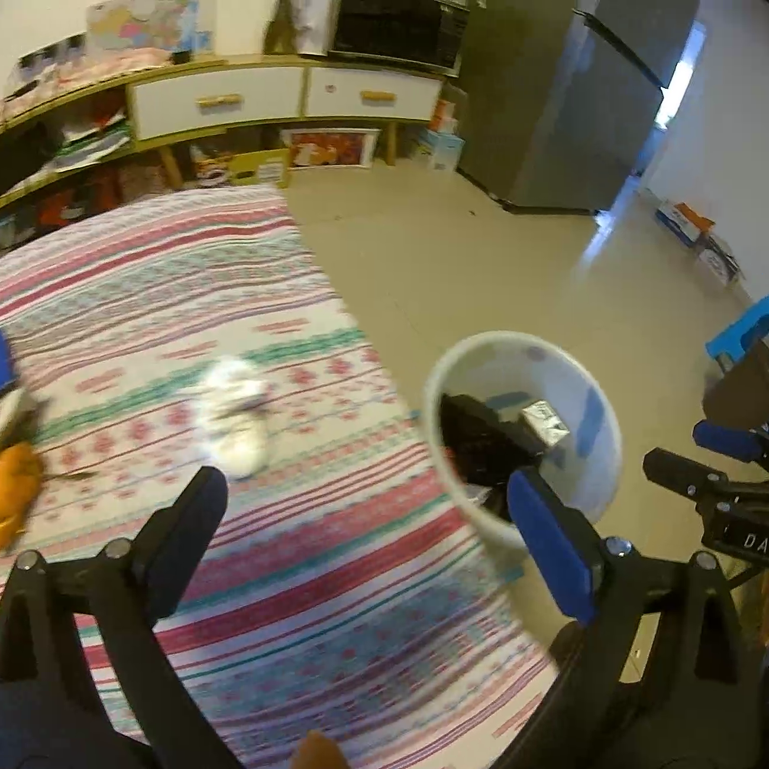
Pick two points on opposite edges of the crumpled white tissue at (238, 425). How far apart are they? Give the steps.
True size ~ 6.1 cm
Edge pixels: (218, 360), (253, 473)
Apparent size = sqrt((253 - 218)**2 + (473 - 360)**2) = 118 px
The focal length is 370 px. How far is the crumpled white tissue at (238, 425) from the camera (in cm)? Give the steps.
Depth = focal length * true size / apparent size = 370 * 6.1 / 118 = 19.1 cm
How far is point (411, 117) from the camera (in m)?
1.00
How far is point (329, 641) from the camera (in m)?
0.14
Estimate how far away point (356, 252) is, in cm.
82.9
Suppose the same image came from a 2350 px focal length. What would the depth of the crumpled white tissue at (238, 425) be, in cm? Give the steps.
Depth = focal length * true size / apparent size = 2350 * 6.1 / 118 = 121.5 cm
